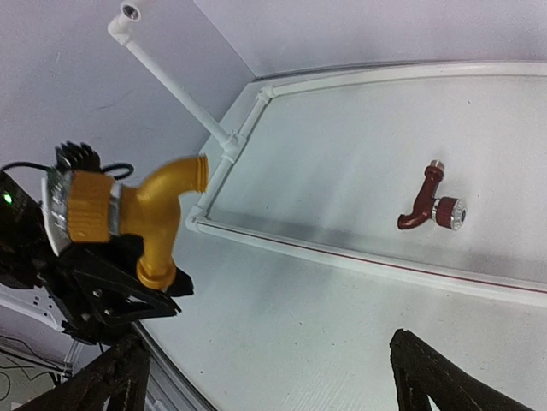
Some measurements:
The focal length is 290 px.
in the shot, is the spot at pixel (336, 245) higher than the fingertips yes
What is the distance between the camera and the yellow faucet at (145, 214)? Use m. ~0.147 m
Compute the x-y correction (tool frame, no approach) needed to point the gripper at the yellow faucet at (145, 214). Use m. 0.067 m left, 0.018 m up
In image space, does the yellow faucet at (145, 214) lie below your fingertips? no
